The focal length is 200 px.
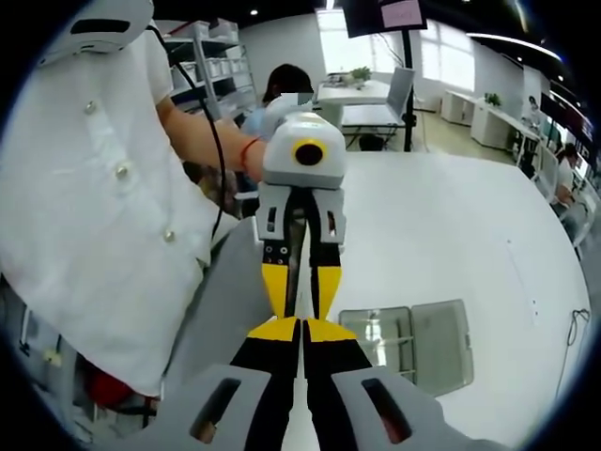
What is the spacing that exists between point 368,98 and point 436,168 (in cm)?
153.9

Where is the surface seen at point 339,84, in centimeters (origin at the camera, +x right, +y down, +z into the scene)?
(58.4, -221.3, 238.5)

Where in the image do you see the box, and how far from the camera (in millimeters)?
[413,344], 226 millimeters

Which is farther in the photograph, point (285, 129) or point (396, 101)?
point (396, 101)

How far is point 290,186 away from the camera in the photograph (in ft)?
0.630

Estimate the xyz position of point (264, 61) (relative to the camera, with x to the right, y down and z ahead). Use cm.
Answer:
(-73.9, -339.9, 289.1)

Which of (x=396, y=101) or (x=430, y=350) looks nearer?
(x=430, y=350)

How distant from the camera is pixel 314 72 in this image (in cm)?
316.1

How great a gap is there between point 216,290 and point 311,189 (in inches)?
7.65

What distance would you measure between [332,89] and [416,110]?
9.495 ft

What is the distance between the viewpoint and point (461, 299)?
283mm

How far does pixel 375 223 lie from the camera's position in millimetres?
461

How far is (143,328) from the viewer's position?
13.3cm

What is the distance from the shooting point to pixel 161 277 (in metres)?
0.163

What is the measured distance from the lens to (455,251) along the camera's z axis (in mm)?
359

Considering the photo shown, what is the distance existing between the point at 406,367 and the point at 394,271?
19.6 cm

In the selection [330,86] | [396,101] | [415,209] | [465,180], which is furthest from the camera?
[330,86]

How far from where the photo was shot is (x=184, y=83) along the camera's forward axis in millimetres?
1120
